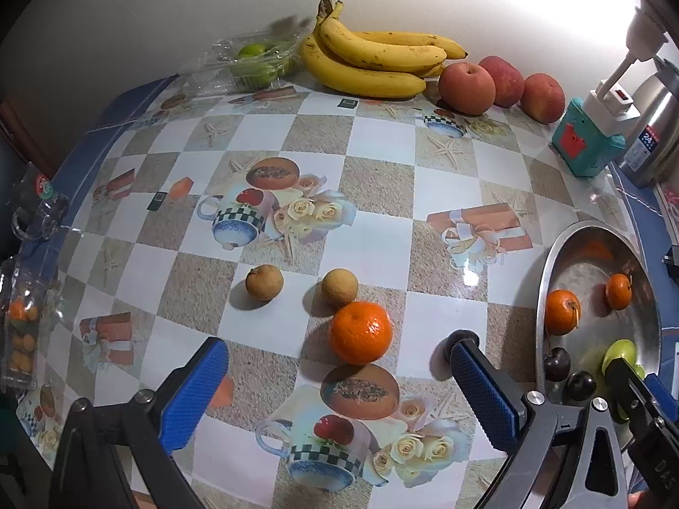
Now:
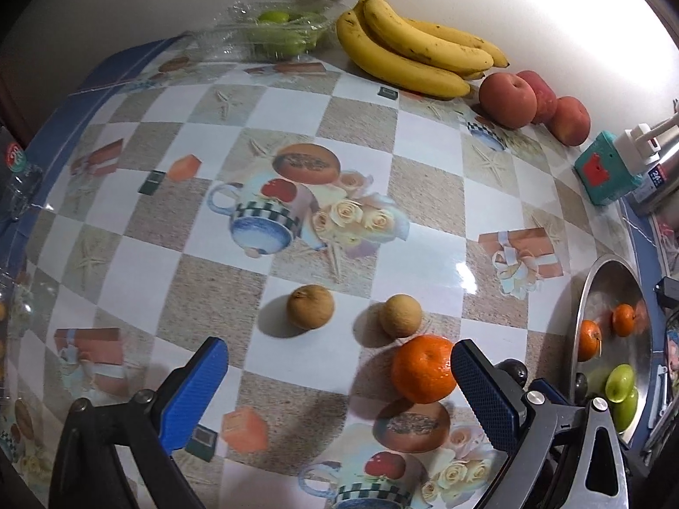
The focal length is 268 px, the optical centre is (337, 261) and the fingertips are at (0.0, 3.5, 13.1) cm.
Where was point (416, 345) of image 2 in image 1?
[345, 309]
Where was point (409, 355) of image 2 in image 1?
[337, 317]
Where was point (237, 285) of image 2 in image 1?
[216, 272]
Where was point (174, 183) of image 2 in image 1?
[173, 200]
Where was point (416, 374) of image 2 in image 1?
[340, 332]
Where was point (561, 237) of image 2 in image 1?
[530, 211]
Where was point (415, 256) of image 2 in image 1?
[360, 238]
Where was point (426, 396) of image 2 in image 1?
[352, 354]
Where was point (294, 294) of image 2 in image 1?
[249, 272]
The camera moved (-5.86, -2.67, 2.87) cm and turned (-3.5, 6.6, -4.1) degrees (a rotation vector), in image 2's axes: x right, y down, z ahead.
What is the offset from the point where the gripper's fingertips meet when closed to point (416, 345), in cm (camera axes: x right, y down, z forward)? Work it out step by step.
Match in image 1: (345, 309)
Lens distortion: small
With the camera's turn undone = (345, 309) rotated by (3.5, -6.6, 4.1) degrees = (311, 292)
Disparity in x = 311 − 416 = -105 px
Pixels from centre = 311 − 337 = -26 px
Depth = (focal length × move right − pixels from centre × move ahead) ÷ disparity = (268 × (-5.86) − (-26) × 2.87) ÷ (-105) = (-1570.48 − (-74.62)) ÷ (-105) = -1495.86 ÷ (-105) = 14.2 cm
Right of the camera ≈ 4.5 cm
Down from the camera ≈ 4.8 cm
Offset = (right, down, depth) − fingertips = (4.5, 4.8, 14.2) − (0.0, 3.5, 13.1) = (4.5, 1.3, 1.1) cm
Between the fingers? maybe
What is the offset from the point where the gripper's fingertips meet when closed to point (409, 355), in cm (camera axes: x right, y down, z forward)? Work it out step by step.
Match in image 1: (337, 317)
Lens distortion: small
With the camera's turn undone = (337, 317) rotated by (3.5, -6.6, 4.1) degrees = (303, 299)
Disparity in x = 303 − 409 = -106 px
Pixels from centre = 303 − 337 = -34 px
Depth = (focal length × move right − pixels from centre × move ahead) ÷ disparity = (268 × (-5.86) − (-34) × 2.87) ÷ (-106) = (-1570.48 − (-97.58)) ÷ (-106) = -1472.9 ÷ (-106) = 13.9 cm
Right of the camera ≈ 4.0 cm
Down from the camera ≈ 5.3 cm
Offset = (right, down, depth) − fingertips = (4.0, 5.3, 13.9) − (0.0, 3.5, 13.1) = (4.0, 1.8, 0.8) cm
Between the fingers? no
